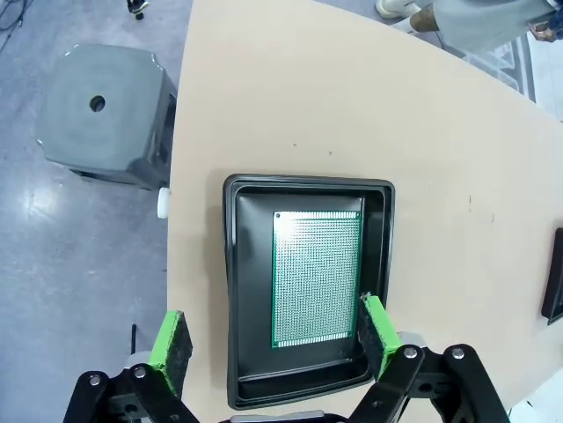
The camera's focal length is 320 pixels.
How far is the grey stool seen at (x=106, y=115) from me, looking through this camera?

Approximately 57.7 cm.

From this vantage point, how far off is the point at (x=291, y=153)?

Approximately 25.2 cm.

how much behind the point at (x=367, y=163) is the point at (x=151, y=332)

Approximately 78.3 cm.

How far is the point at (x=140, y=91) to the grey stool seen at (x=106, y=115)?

Approximately 8.9 cm.

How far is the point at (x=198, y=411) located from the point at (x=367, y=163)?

Approximately 27.3 cm.

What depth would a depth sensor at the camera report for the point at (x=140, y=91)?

Approximately 59.4 cm.

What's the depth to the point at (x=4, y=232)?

Approximately 86.8 cm.

